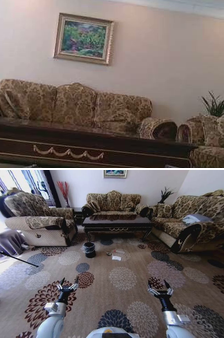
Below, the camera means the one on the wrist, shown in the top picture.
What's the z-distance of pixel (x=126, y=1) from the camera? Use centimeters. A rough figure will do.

Pixel (x=126, y=1) sits about 410 cm away.

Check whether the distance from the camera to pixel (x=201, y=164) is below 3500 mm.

Yes

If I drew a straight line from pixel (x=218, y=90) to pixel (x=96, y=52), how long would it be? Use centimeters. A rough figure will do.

It comes to 191 cm.

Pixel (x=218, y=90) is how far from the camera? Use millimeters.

Somewhere near 4197 mm.

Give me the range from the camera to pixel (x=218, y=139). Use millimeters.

2565 mm, roughly.

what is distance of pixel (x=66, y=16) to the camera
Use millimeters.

That's 3902 mm.

